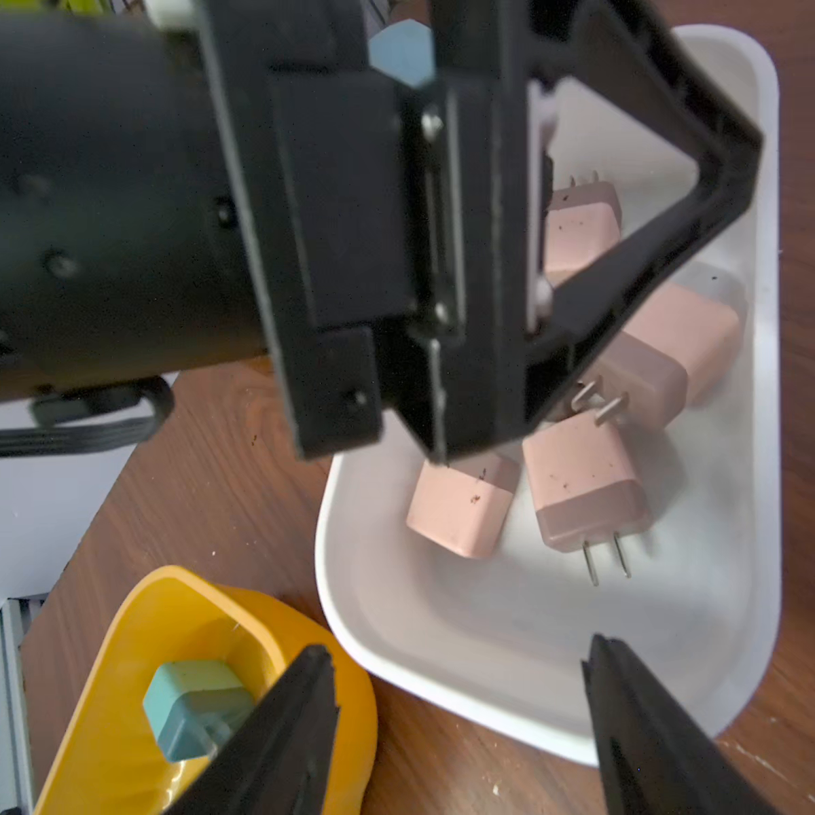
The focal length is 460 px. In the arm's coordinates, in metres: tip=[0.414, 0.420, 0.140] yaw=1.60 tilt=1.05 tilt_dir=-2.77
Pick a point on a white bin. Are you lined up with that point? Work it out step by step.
White bin: at (549, 734)
Spot straight below the gripper: (597, 673)
Error right in the picture ≈ 0.003 m
Error up in the picture ≈ -0.014 m
Picture right, in the arm's axes = (cos(yaw), sin(yaw)) = (cos(1.60), sin(1.60)) = (-0.029, 1.000)
Picture up, in the arm's axes = (-sin(yaw), cos(yaw)) = (-1.000, -0.029)
Move = error right × picture right + error up × picture up = 0.003 × (-0.029, 1.000) + (-0.014) × (-1.000, -0.029) = (0.014, 0.003) m
Target = tip + move = (0.414, 0.420) + (0.014, 0.003) = (0.428, 0.423) m
Length of the move = √(0.014² + 0.003²) = 0.014 m
Lined up (within 0.02 m)? 0.014 < 0.02, so yes
